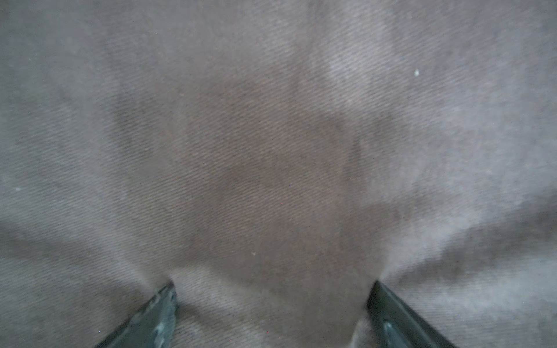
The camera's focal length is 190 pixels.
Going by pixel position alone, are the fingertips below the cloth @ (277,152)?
yes

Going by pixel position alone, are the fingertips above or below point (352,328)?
above

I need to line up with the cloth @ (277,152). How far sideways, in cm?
0.1 centimetres to the right

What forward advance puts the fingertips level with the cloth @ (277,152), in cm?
2.3 centimetres

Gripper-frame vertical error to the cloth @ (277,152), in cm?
5.7 centimetres up

